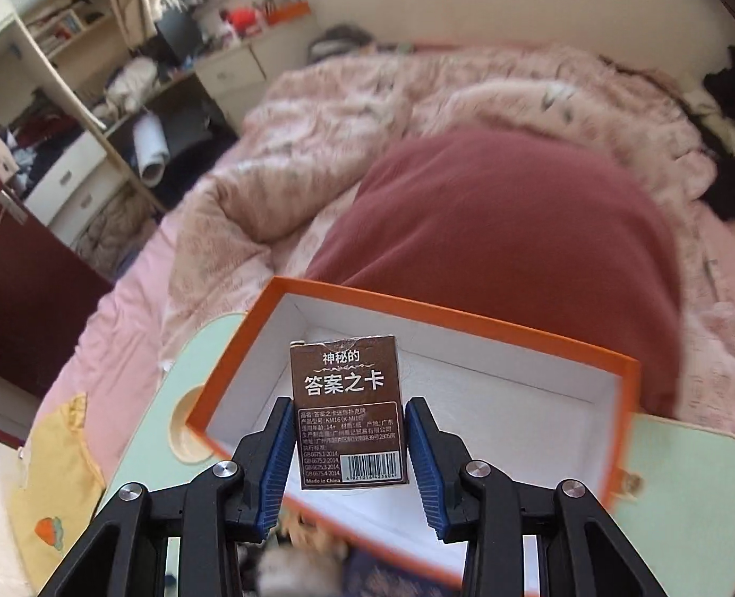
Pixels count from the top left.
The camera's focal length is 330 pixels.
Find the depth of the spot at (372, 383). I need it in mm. 114 millimeters or so.
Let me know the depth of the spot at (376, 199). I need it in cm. 27.1 centimeters from the camera.
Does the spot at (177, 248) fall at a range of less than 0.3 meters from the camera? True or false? False.
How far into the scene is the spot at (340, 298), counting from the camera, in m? About 0.221 meters.
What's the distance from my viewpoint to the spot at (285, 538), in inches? The camera is 6.0 inches from the spot at (285, 538).
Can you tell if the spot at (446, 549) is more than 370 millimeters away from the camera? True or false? False.
